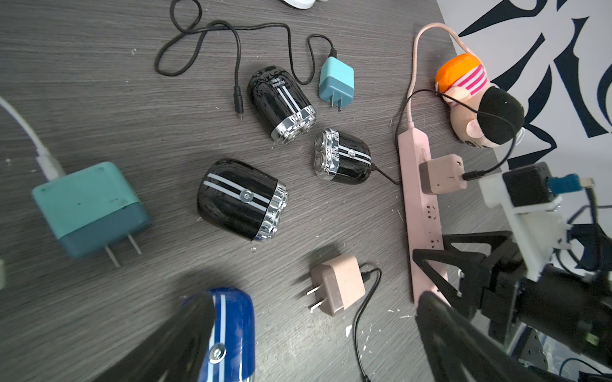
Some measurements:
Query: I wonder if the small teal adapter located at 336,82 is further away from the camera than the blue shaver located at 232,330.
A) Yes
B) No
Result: A) Yes
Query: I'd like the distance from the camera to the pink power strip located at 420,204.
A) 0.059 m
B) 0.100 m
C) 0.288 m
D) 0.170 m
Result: C) 0.288 m
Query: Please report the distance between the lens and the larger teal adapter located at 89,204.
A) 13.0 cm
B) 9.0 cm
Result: A) 13.0 cm
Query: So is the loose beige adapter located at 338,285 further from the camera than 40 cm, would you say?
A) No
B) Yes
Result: A) No
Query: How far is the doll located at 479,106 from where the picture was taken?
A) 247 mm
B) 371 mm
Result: B) 371 mm
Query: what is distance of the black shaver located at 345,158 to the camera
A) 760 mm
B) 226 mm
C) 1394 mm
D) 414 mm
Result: B) 226 mm
